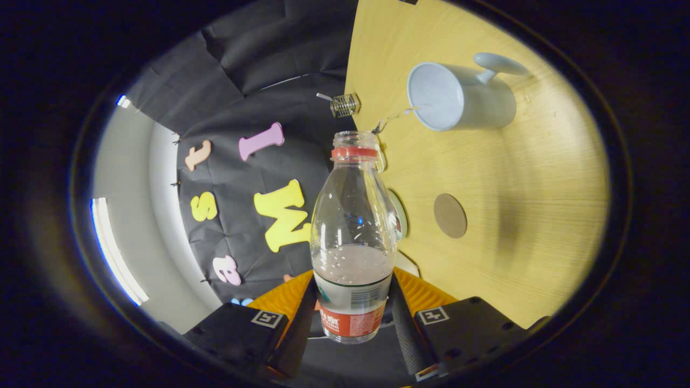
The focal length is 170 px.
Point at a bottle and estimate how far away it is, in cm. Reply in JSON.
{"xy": [353, 240], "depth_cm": 9.9}
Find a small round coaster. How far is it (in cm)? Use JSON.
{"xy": [449, 213], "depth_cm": 30.3}
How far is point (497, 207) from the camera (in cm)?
17.7
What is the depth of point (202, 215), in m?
0.761
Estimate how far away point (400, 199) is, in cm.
52.3
